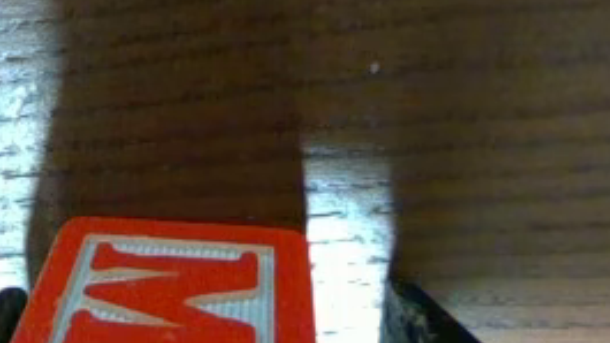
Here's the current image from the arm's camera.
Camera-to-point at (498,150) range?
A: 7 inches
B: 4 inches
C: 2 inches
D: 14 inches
B
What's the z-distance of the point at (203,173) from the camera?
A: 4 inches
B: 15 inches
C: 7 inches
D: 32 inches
A
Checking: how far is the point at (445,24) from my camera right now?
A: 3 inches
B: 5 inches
A
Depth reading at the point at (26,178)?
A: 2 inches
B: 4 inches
B
